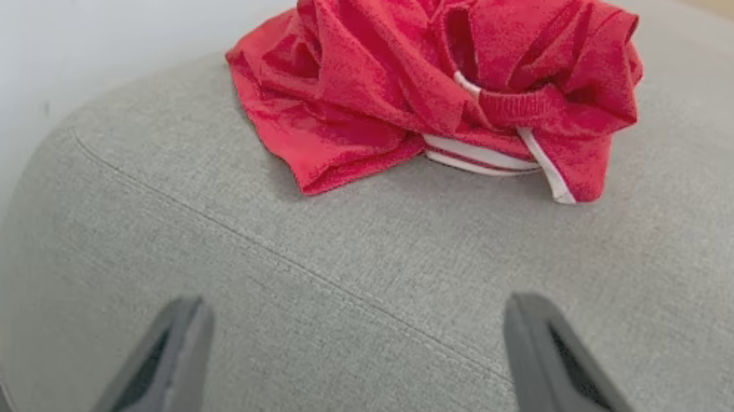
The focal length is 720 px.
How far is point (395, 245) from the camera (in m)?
0.389
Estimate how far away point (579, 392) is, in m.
0.087
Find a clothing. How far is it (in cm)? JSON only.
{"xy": [412, 67], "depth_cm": 40.2}
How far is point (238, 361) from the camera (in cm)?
38.9
